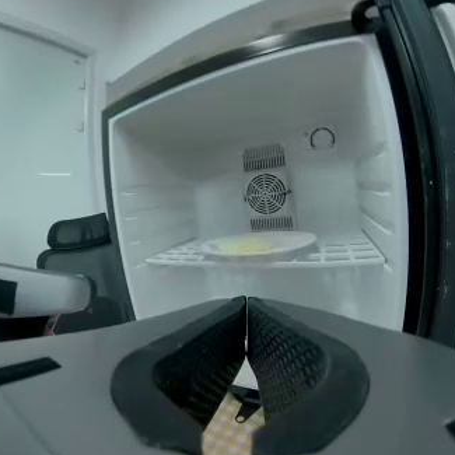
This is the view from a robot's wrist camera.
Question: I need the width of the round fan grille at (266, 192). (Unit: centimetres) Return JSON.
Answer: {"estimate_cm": 7.9}

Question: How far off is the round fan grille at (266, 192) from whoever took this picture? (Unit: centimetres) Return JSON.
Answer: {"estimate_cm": 41.8}

